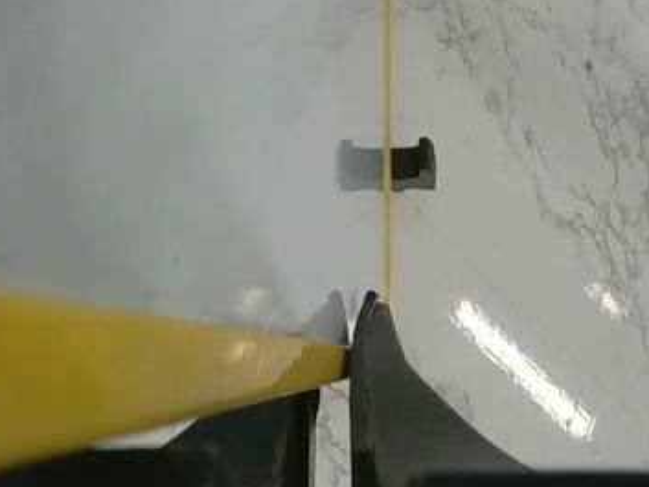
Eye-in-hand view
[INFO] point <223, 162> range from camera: 257 mm
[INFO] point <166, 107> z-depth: 245 mm
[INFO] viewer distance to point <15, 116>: 215 mm
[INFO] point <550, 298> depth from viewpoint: 367 mm
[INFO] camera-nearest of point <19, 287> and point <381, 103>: point <19, 287>
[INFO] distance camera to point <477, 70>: 352 mm
